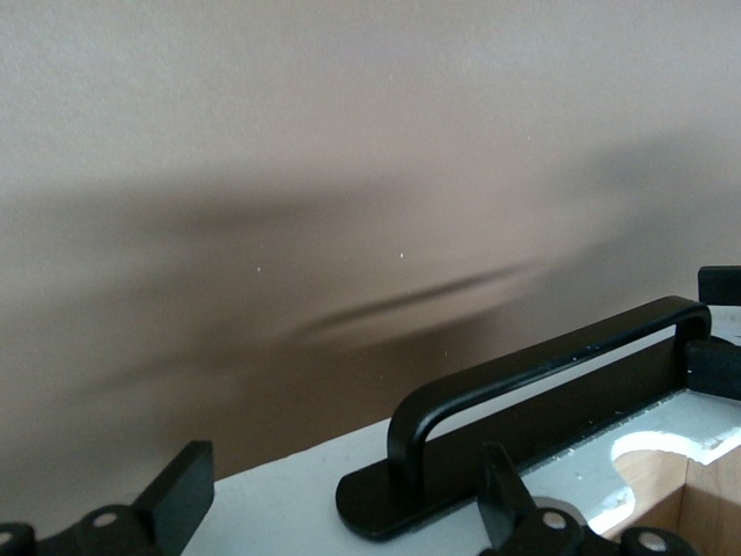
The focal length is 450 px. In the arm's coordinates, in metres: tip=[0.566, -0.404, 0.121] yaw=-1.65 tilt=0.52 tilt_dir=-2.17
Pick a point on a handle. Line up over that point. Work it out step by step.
Handle: pixel (477, 385)
Spot straight below the gripper: (345, 452)
Offset right in the picture ≈ 0.044 m
Offset up in the picture ≈ 0.026 m
Picture right, in the arm's axes = (cos(yaw), sin(yaw)) = (cos(-1.65), sin(-1.65)) = (-0.079, -0.997)
Picture up, in the arm's axes = (-sin(yaw), cos(yaw)) = (0.997, -0.079)
Move = offset right × picture right + offset up × picture up = 0.044 × (-0.079, -0.997) + 0.026 × (0.997, -0.079) = (0.022, -0.046) m
Target = tip + move = (0.566, -0.404) + (0.022, -0.046) = (0.588, -0.450) m
Distance to move = √(0.022² + (-0.046)²) = 0.051 m
Already lined up (within 0.02 m)? 0.051 ≥ 0.02, so no
